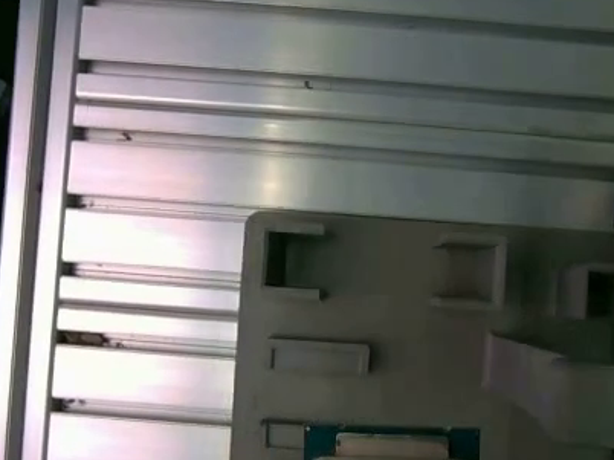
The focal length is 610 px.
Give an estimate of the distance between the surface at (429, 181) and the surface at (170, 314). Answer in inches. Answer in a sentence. The Euclidean distance from the surface at (429, 181) to the surface at (170, 314) measures 6.5 inches.
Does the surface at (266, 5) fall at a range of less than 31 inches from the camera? yes
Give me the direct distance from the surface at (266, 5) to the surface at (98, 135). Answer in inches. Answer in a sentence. Going straight from the surface at (266, 5) to the surface at (98, 135) covers 4.8 inches.
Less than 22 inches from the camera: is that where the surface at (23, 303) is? yes
